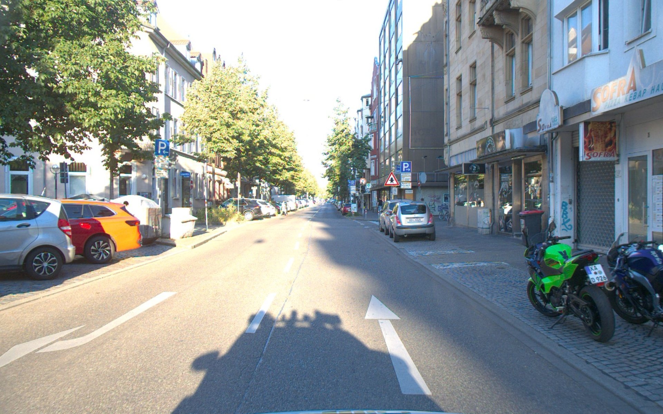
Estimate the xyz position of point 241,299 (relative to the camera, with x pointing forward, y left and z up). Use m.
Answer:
(9.00, 1.54, -1.47)

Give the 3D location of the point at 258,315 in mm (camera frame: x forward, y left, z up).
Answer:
(7718, 1088, -1476)

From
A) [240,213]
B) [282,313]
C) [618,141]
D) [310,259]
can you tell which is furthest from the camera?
[240,213]

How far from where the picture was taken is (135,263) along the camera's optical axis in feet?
46.2

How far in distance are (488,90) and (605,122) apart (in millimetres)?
10987

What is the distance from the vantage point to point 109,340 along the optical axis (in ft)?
20.4

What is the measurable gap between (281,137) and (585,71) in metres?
51.4

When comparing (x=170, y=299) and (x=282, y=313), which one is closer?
(x=282, y=313)

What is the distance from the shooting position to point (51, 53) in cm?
1325

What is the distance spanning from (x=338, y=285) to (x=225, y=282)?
224cm

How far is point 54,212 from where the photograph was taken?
1088 centimetres

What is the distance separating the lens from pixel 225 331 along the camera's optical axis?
6812mm

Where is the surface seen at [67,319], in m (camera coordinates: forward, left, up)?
(7.39, 3.58, -1.46)

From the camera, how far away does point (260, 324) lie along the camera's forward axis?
23.7 ft

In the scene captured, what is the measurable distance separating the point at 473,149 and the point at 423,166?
25.5 m

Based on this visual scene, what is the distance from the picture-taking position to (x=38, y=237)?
34.8 feet

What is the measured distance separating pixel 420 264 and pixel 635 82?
645cm

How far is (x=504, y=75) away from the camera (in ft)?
72.7

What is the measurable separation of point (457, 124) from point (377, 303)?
22857mm

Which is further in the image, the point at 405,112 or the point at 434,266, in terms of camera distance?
the point at 405,112

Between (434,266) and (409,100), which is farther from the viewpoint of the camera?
(409,100)

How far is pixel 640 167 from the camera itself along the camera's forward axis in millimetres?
13320

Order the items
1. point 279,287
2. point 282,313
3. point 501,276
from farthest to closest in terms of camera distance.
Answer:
point 501,276 → point 279,287 → point 282,313
